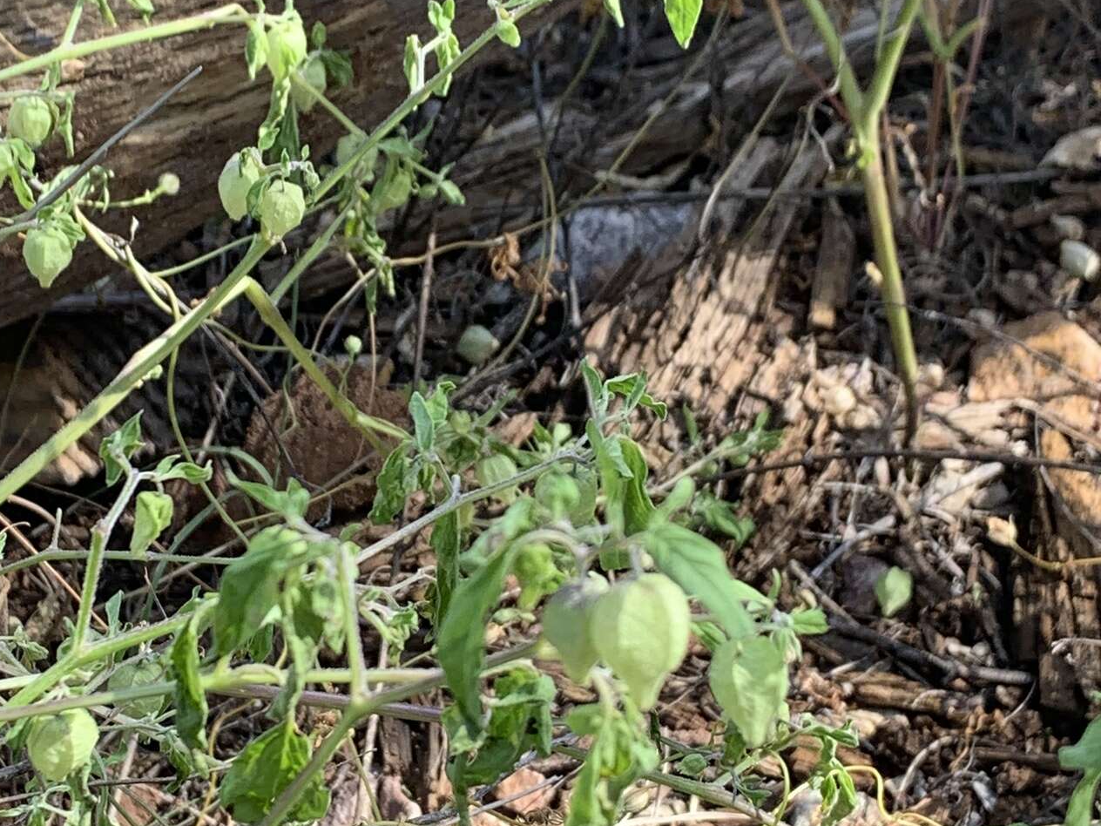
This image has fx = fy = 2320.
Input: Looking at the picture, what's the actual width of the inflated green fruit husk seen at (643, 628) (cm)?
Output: 2.0 centimeters
